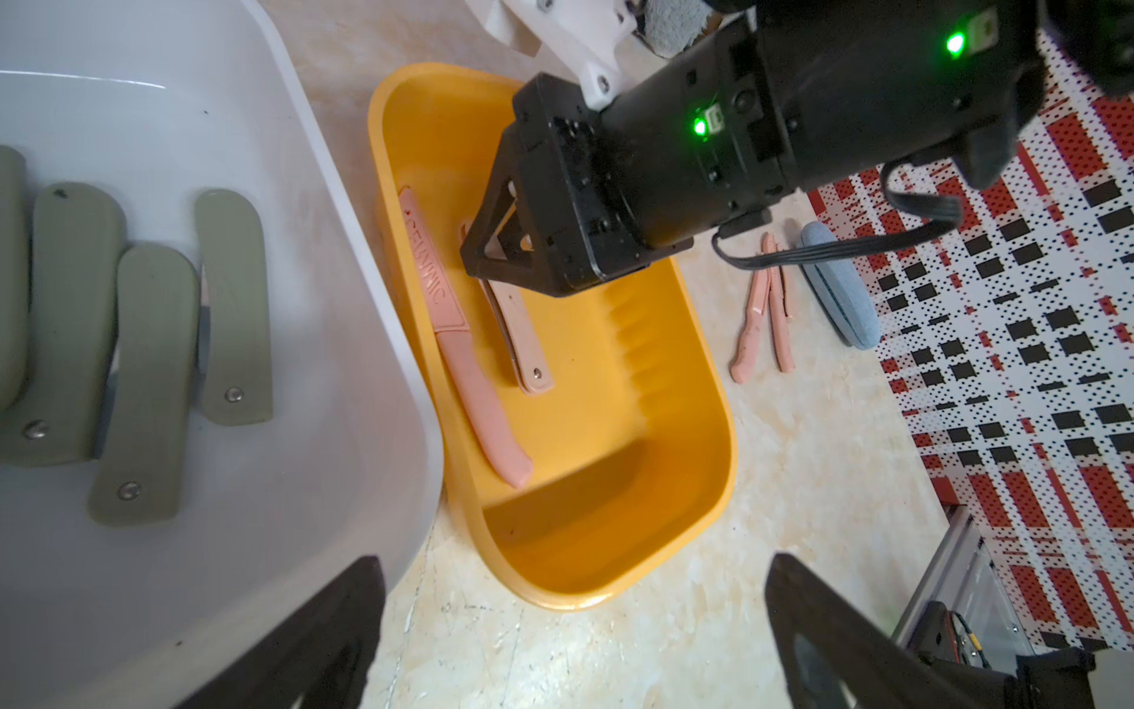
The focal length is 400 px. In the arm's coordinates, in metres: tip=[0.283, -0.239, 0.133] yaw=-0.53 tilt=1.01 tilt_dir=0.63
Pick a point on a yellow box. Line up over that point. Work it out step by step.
Yellow box: at (614, 491)
Where the gripper would land: (481, 564)
Gap right in the picture ≈ 0.108 m
Gap up in the picture ≈ 0.034 m
Picture right, in the arm's axes = (cos(yaw), sin(yaw)) = (cos(-0.53), sin(-0.53)) = (0.863, -0.506)
Picture up, in the arm's axes = (-sin(yaw), cos(yaw)) = (0.506, 0.863)
Move = gap right · picture right + gap up · picture up = 0.108 · (0.863, -0.506) + 0.034 · (0.506, 0.863) = (0.110, -0.025) m
Goal = tip + move = (0.283, -0.239) + (0.110, -0.025) = (0.393, -0.264) m
Distance to move = √(0.110² + (-0.025)²) = 0.113 m
Lined up already (within 0.02 m)? 0.113 ≥ 0.02, so no
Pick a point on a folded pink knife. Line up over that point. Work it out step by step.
Folded pink knife: at (527, 344)
Where the gripper would land: (481, 564)
Gap right in the picture ≈ 0.033 m
Gap up in the picture ≈ 0.104 m
Picture right, in the arm's axes = (cos(yaw), sin(yaw)) = (cos(-0.53), sin(-0.53)) = (0.863, -0.506)
Picture up, in the arm's axes = (-sin(yaw), cos(yaw)) = (0.506, 0.863)
Move = gap right · picture right + gap up · picture up = 0.033 · (0.863, -0.506) + 0.104 · (0.506, 0.863) = (0.081, 0.073) m
Goal = tip + move = (0.283, -0.239) + (0.081, 0.073) = (0.364, -0.166) m
Distance to move = √(0.081² + 0.073²) = 0.109 m
Lined up already (within 0.02 m)? 0.109 ≥ 0.02, so no
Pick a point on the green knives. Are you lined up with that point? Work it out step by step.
Green knives: at (147, 380)
Where the gripper would land: (481, 564)
Gap right in the picture ≈ -0.116 m
Gap up in the picture ≈ 0.058 m
Picture right, in the arm's axes = (cos(yaw), sin(yaw)) = (cos(-0.53), sin(-0.53)) = (0.863, -0.506)
Picture up, in the arm's axes = (-sin(yaw), cos(yaw)) = (0.506, 0.863)
Move = gap right · picture right + gap up · picture up = -0.116 · (0.863, -0.506) + 0.058 · (0.506, 0.863) = (-0.071, 0.109) m
Goal = tip + move = (0.283, -0.239) + (-0.071, 0.109) = (0.212, -0.130) m
Distance to move = √((-0.071)² + 0.109²) = 0.130 m
Lined up (within 0.02 m)? 0.130 ≥ 0.02, so no
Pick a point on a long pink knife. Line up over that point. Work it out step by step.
Long pink knife: at (467, 374)
Where the gripper would land: (481, 564)
Gap right in the picture ≈ 0.004 m
Gap up in the picture ≈ 0.085 m
Picture right, in the arm's axes = (cos(yaw), sin(yaw)) = (cos(-0.53), sin(-0.53)) = (0.863, -0.506)
Picture up, in the arm's axes = (-sin(yaw), cos(yaw)) = (0.506, 0.863)
Move = gap right · picture right + gap up · picture up = 0.004 · (0.863, -0.506) + 0.085 · (0.506, 0.863) = (0.046, 0.071) m
Goal = tip + move = (0.283, -0.239) + (0.046, 0.071) = (0.329, -0.168) m
Distance to move = √(0.046² + 0.071²) = 0.085 m
Lined up already (within 0.02 m)? 0.085 ≥ 0.02, so no
